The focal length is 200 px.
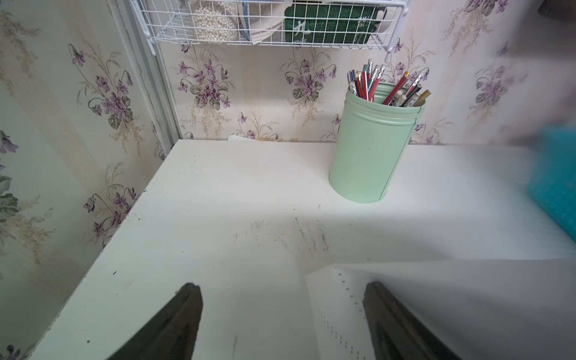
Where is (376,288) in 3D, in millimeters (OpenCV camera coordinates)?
(40, 44, 86)

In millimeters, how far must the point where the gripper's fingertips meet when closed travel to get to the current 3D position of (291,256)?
177

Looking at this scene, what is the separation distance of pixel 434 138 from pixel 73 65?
73.9 cm

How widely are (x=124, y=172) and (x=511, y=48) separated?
81.6cm

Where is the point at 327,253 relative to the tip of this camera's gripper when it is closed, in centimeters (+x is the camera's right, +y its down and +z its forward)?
(5.8, 4.5, 17.6)

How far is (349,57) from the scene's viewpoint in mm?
427

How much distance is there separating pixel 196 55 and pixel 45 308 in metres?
0.433

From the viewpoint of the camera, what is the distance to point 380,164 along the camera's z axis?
0.294m

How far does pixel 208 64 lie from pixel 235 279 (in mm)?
395

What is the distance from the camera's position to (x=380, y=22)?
23.6cm

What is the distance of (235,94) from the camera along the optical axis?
0.459 meters

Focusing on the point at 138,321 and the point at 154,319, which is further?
the point at 138,321

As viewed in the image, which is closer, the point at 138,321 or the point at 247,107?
the point at 138,321

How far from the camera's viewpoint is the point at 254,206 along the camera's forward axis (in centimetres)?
32.8

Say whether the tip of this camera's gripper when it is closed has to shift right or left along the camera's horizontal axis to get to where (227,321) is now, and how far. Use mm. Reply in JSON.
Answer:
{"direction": "left", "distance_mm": 60}

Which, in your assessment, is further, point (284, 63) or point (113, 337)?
point (284, 63)

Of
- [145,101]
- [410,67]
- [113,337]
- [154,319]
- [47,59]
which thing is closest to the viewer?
[154,319]

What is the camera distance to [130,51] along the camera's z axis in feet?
1.213

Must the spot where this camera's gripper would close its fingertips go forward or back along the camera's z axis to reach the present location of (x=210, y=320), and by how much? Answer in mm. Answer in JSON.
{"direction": "forward", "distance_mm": 115}

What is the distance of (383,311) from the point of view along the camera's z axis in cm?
7.8

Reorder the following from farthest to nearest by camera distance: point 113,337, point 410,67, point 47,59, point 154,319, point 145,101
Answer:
point 410,67
point 145,101
point 47,59
point 113,337
point 154,319

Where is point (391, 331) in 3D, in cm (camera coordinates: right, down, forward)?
(3.9, 5.2, 7.4)

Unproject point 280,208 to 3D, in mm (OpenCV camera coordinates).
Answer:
(-6, 47, 327)

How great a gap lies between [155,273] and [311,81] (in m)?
0.429

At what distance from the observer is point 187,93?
456 mm

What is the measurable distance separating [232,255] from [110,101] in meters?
0.313

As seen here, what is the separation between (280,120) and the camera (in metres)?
0.495
